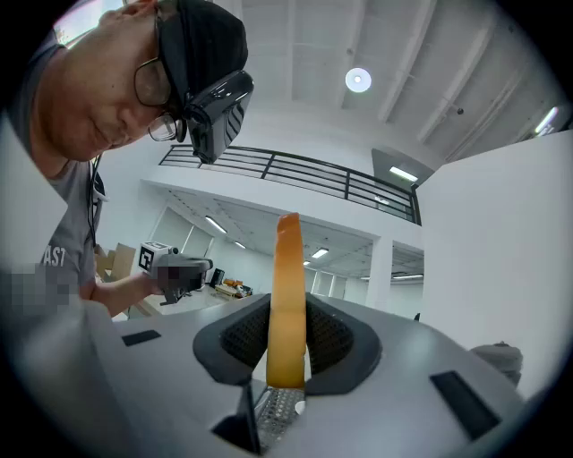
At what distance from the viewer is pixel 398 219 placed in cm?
192.7

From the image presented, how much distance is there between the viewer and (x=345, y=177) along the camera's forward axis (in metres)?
2.378

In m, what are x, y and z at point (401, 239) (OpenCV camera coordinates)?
(1.843, 0.179, 1.799)

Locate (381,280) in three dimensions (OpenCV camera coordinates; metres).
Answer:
(1.305, 0.724, 1.578)

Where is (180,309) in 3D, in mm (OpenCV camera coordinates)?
(-2808, 2125, 2673)

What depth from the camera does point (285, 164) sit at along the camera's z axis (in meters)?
2.478

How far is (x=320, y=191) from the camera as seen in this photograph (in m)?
2.236

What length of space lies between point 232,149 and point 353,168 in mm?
2683

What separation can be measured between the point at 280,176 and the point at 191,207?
354.4cm

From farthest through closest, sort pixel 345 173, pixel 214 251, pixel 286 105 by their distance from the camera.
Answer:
pixel 214 251 > pixel 286 105 > pixel 345 173

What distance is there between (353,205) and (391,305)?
585.0cm

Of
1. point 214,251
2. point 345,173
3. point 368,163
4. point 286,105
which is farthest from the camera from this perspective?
point 214,251

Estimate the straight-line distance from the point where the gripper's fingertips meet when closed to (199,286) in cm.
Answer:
31.0

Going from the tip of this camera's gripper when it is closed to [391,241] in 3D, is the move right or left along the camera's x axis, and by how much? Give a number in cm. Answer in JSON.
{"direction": "right", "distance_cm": 161.8}

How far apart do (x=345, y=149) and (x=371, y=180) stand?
1.013 metres

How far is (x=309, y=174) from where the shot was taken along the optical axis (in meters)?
2.372

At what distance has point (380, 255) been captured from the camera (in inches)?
68.28

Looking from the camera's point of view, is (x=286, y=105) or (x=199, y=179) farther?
(x=286, y=105)

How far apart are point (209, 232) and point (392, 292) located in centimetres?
896.5

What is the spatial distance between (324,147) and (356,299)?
24.856 ft

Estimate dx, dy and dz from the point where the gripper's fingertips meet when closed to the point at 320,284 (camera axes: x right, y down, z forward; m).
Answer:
(1.794, 3.011, 6.876)

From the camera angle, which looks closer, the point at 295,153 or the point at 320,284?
the point at 295,153

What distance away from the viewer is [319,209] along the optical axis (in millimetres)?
1938

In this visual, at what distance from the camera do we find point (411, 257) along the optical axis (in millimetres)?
2756

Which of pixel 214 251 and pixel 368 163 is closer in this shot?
pixel 368 163

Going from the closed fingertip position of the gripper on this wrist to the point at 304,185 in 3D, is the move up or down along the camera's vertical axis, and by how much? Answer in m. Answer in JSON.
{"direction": "up", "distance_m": 0.821}

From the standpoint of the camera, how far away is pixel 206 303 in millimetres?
3816
